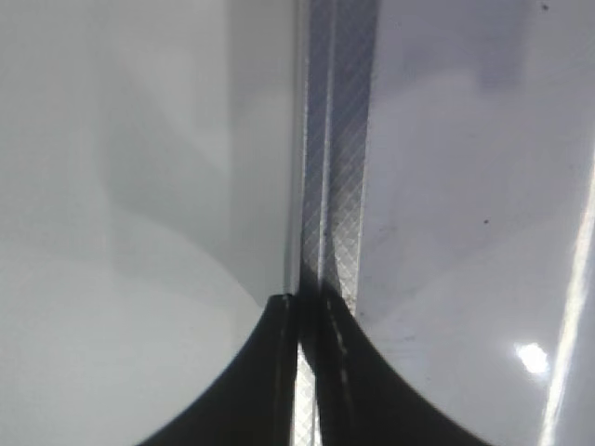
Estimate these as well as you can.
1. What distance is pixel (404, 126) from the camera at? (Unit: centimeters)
10.8 cm
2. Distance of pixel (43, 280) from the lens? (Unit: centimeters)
11.3 cm
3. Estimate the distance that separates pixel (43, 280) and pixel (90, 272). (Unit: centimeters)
1.1 cm
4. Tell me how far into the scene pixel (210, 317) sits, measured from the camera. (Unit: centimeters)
12.3 cm
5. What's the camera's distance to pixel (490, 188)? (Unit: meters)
0.117 m
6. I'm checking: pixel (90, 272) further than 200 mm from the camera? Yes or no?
no
